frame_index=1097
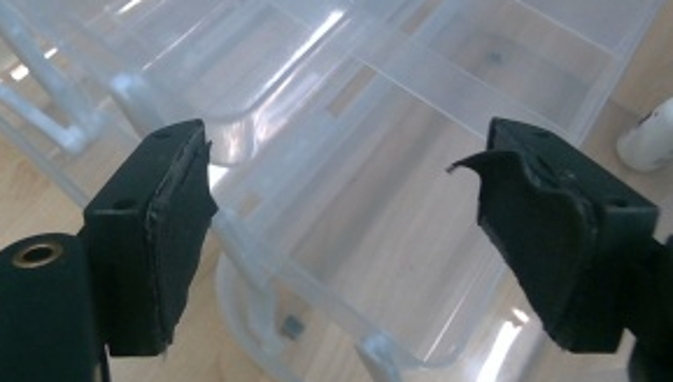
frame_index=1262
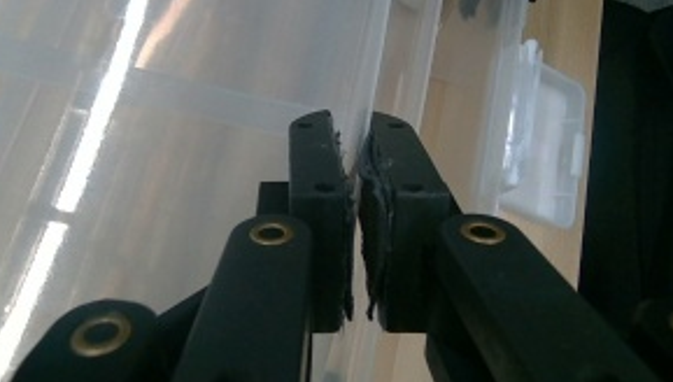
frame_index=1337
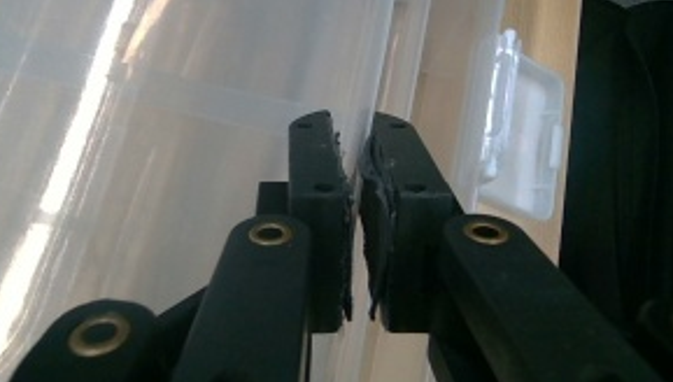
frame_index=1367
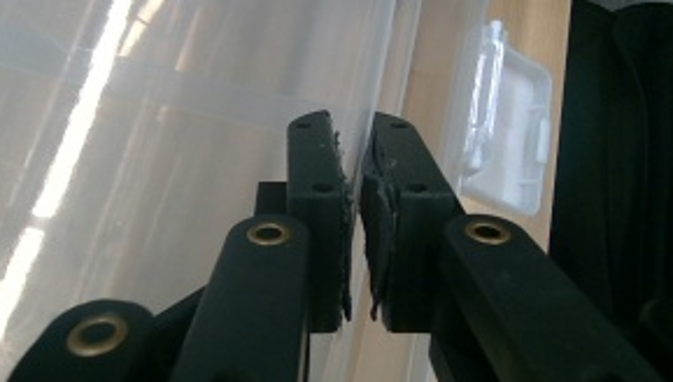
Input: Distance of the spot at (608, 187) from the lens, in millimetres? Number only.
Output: 297
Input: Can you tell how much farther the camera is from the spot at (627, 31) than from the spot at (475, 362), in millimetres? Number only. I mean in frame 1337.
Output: 284
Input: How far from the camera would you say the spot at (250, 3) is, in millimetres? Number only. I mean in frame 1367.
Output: 209
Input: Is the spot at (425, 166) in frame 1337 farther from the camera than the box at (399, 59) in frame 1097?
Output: no
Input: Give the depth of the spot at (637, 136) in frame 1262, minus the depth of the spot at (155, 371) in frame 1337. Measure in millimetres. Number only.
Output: 253
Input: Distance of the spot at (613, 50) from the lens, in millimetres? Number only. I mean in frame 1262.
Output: 355
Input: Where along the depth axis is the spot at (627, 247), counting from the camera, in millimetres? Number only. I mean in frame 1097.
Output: 77
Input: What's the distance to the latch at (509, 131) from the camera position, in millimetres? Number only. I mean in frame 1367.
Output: 221
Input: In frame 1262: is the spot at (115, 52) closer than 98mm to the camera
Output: no
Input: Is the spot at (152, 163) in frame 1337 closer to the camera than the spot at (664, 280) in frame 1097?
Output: no
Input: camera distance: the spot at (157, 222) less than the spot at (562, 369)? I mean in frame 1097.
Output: yes
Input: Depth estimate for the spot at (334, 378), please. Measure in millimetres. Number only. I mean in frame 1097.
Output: 279
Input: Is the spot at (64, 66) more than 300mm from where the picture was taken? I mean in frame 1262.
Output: no
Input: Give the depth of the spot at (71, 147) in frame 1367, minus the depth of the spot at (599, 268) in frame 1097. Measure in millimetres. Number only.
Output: 105
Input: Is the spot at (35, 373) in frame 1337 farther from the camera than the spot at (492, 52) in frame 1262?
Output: no
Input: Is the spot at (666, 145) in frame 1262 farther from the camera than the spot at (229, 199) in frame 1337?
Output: yes
